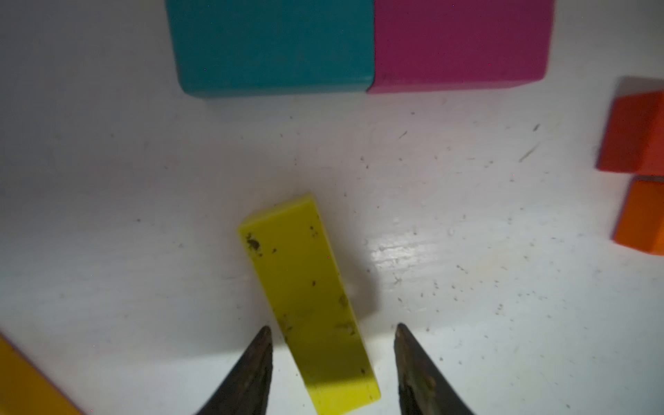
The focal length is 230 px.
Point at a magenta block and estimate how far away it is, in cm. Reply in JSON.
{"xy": [446, 44], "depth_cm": 7.2}
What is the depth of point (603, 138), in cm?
9.5
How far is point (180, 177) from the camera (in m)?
0.09
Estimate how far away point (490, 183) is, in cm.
9.4
